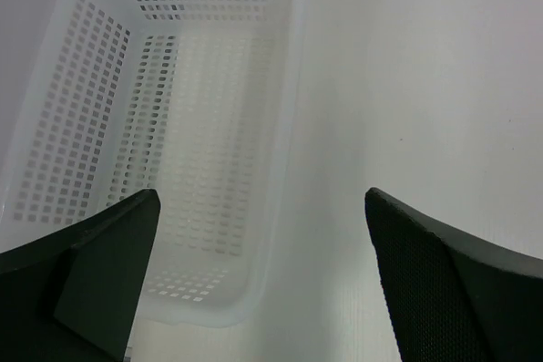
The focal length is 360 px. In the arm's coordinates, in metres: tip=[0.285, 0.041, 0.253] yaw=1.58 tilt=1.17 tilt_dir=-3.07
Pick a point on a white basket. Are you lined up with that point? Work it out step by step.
White basket: at (161, 89)
Where the gripper would land, going straight down: (296, 234)
Error right in the image: about -0.158 m
Error up in the image: about 0.174 m
Image right, in the arm's axes = (cos(yaw), sin(yaw)) = (cos(1.58), sin(1.58)) = (-0.009, 1.000)
Image up, in the arm's axes = (-sin(yaw), cos(yaw)) = (-1.000, -0.009)
Move = error right * image right + error up * image up = -0.158 * (-0.009, 1.000) + 0.174 * (-1.000, -0.009) = (-0.173, -0.160) m
New position = tip + move = (0.285, 0.041) + (-0.173, -0.160) = (0.112, -0.119) m
Distance to move = sqrt((-0.173)^2 + (-0.160)^2) = 0.236 m
Lined up (within 0.02 m)? 0.236 >= 0.02, so no
